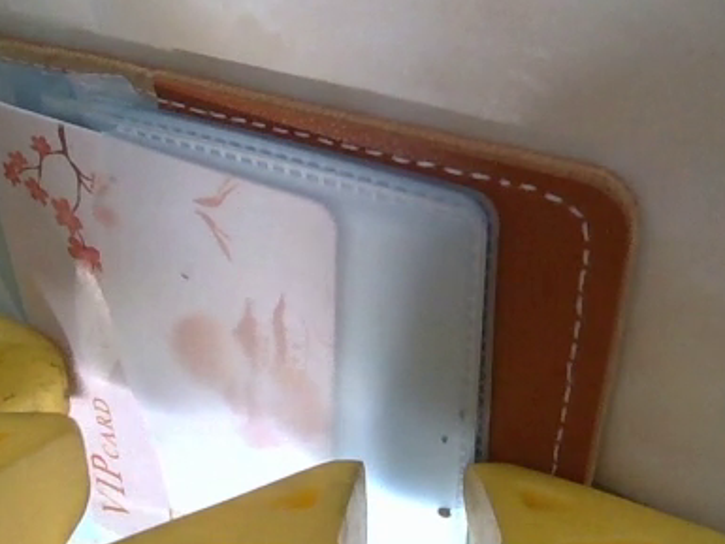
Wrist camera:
**Question:** Please compute the straight-line distance between the card at 193,302 and the holder at 541,302. Round it.
**Answer:** Roughly 5 cm

**Question:** Which is closer: the card at 193,302, the holder at 541,302?
**Answer:** The holder

**Question:** What's the depth of point 548,503 in this frame? Round it.
**Answer:** Roughly 8 cm

**Question:** How far off is point 294,170 from point 6,253? Round it.
**Answer:** Roughly 6 cm

**Question:** So how far is point 240,6 from point 492,272? Round it.
**Answer:** Roughly 4 cm

**Question:** Does the gap between the lens and point 6,253 exceed 9 cm? (Y/N)
**Answer:** Y

**Question:** I'm wondering how far point 693,352 is from point 597,473. Round it.
**Answer:** Roughly 2 cm

